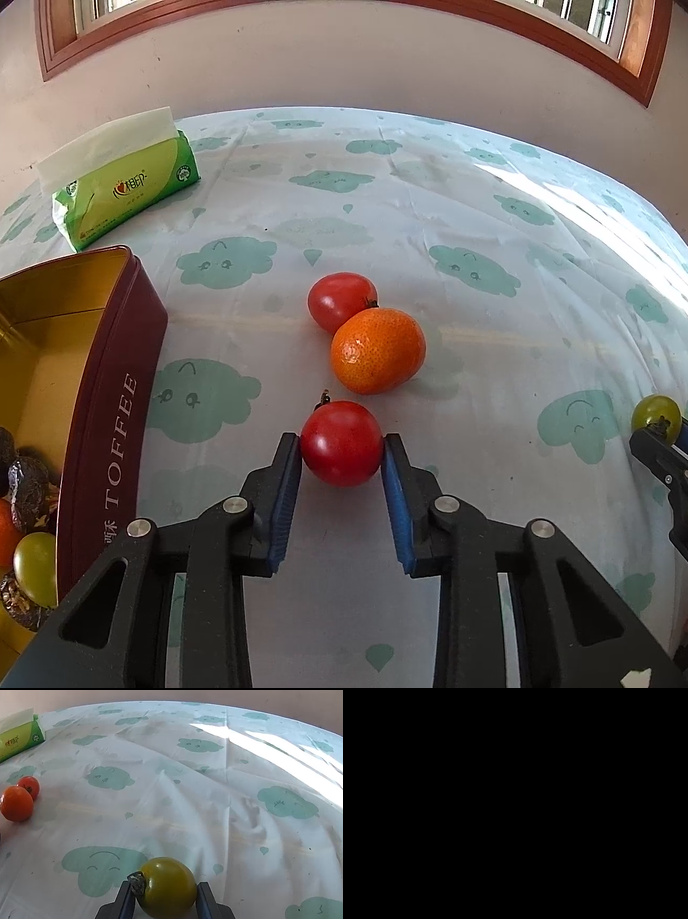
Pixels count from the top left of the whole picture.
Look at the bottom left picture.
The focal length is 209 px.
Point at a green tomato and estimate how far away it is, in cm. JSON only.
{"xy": [167, 887], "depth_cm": 10.5}
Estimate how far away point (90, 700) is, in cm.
71.1
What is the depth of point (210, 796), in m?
0.194
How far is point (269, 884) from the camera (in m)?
0.131
